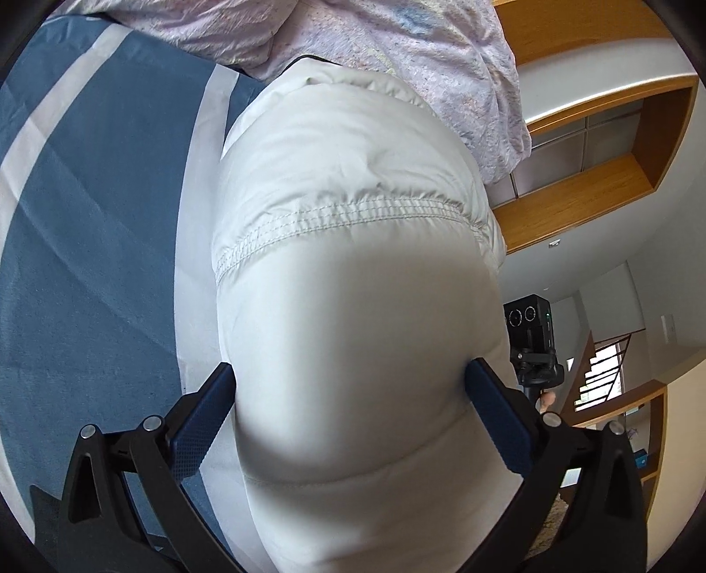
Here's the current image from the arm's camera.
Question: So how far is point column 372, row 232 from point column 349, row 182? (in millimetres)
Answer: 21

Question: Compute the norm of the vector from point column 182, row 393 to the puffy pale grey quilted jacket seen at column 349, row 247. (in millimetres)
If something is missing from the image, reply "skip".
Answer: 100

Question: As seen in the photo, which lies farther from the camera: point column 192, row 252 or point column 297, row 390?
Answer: point column 192, row 252

